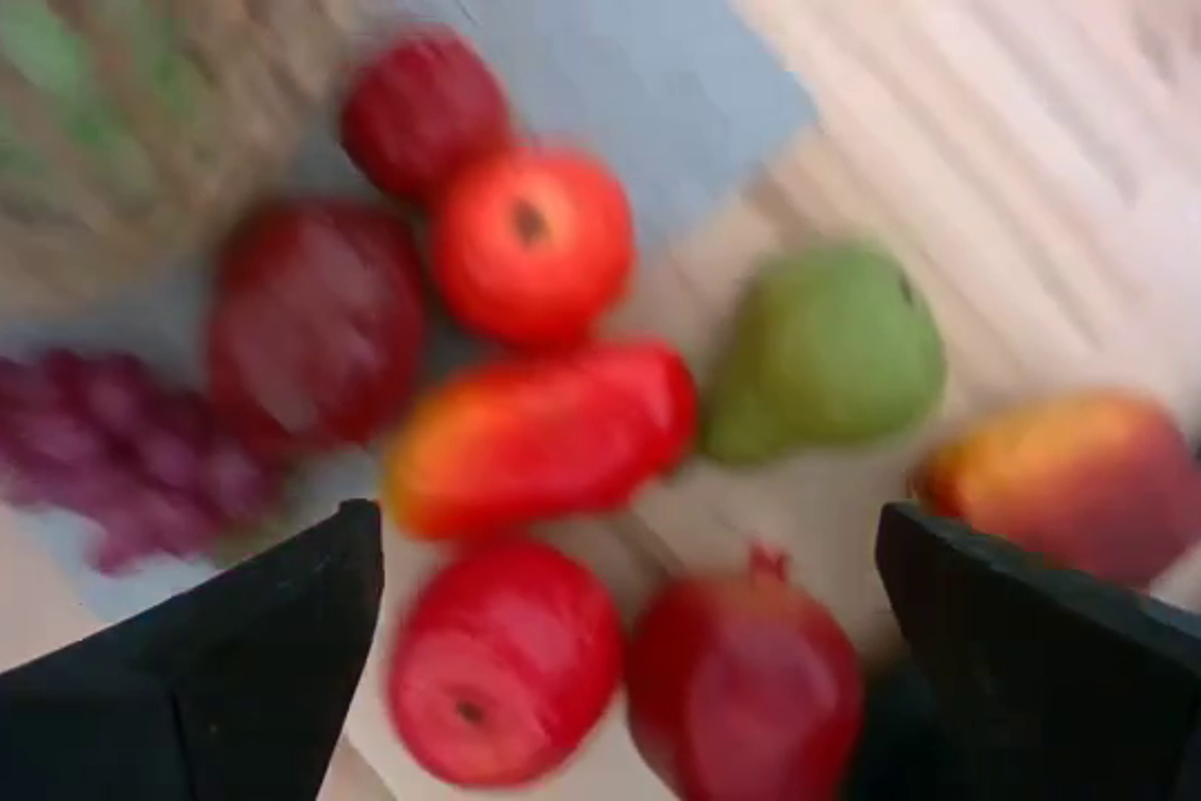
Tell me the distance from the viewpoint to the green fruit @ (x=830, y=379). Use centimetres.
approximately 22.5 cm
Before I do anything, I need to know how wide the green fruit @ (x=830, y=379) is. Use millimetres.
approximately 71 mm
